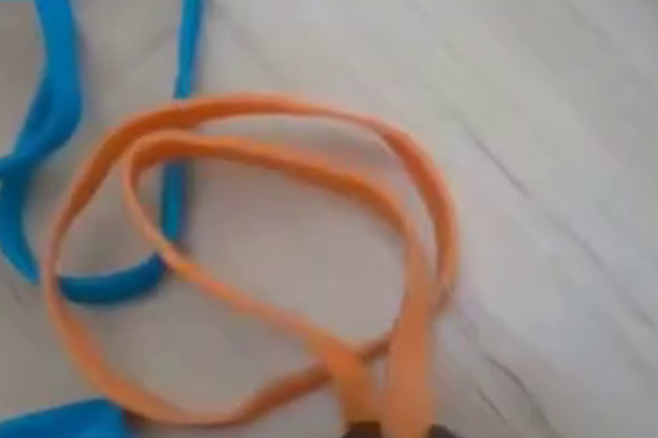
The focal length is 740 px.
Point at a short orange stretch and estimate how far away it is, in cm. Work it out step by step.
Position in the image: (157, 136)
Edges: (62, 206), (432, 322)
Apparent size = √((432 - 62)² + (322 - 206)²) = 388 px
Physical size ≈ 6.6 cm
Depth = focal length · physical size / apparent size = 740 · 6.6 / 388 = 12.6 cm
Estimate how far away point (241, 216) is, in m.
0.123
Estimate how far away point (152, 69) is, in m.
0.131
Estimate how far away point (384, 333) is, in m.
0.115
